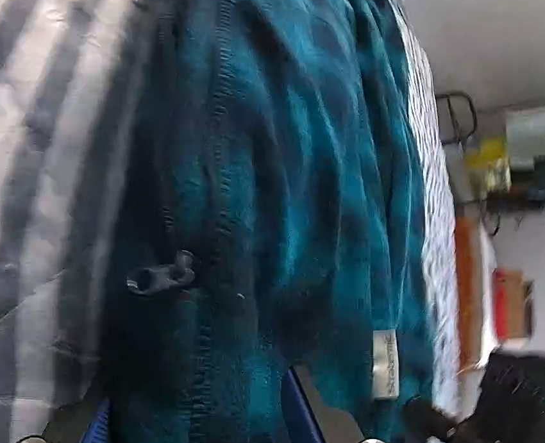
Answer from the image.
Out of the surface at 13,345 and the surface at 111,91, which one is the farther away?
the surface at 111,91
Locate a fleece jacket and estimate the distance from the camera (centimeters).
284,138, 14.0 centimeters
